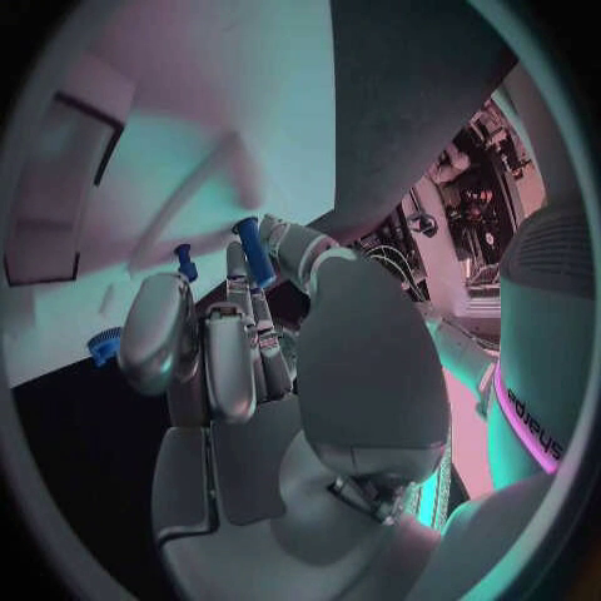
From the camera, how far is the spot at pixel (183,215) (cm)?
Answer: Around 7.8 cm.
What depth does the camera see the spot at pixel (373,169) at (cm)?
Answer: Around 15.9 cm.
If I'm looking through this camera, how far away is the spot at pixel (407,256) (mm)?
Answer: Around 541 mm.
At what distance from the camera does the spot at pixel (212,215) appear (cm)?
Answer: Around 9.4 cm.
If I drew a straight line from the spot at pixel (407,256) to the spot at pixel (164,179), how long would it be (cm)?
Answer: Around 68.1 cm.
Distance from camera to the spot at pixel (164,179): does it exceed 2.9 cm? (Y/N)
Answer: Y.
